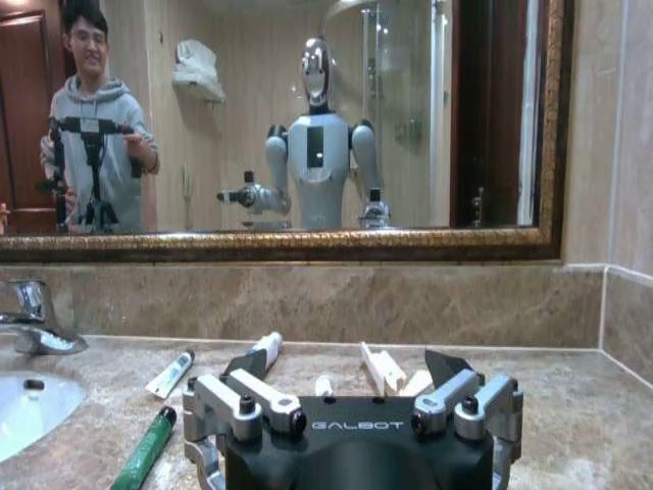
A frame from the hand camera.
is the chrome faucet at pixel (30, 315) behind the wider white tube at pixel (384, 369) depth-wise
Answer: yes
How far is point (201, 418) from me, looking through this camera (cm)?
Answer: approx. 15.7 cm
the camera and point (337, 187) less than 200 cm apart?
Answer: yes
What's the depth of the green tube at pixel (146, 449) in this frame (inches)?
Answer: approx. 15.3 in
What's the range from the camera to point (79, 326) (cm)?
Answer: approx. 76.6 cm
